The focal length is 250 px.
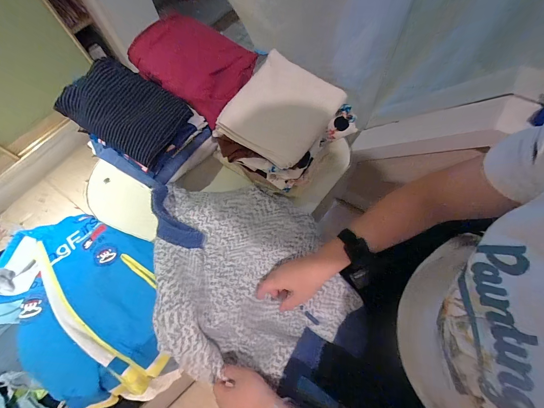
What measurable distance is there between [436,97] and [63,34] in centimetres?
147.3

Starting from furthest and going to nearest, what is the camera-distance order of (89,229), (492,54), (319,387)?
(492,54), (89,229), (319,387)

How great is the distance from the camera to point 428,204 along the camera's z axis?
1.300ft

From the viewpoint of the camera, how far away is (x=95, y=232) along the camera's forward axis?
54.5cm

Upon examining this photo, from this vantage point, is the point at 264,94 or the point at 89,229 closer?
the point at 264,94

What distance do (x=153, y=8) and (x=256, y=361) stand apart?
148.8 cm

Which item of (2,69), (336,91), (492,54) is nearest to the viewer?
(336,91)

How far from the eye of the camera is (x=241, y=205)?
0.55 metres

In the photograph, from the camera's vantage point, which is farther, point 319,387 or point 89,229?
point 89,229

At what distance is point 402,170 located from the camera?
2.581 ft

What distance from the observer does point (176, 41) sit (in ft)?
1.64

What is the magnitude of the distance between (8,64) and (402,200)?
1.60m

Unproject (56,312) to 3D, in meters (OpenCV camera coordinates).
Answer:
(-0.394, 0.198, 0.461)

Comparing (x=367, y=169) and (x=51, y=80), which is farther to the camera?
(x=51, y=80)

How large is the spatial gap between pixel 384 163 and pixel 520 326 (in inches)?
26.32

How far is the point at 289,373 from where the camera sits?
1.538ft

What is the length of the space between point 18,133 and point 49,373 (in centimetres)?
128.8

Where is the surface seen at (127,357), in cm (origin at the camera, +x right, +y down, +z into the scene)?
(-26.3, 28.0, 46.1)

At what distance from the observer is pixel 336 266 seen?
431 millimetres

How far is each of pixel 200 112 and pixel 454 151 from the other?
629 millimetres

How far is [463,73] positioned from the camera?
0.71 metres

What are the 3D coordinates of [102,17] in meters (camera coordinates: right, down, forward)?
(-0.729, -0.803, 1.088)

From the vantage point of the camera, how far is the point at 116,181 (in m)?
0.64
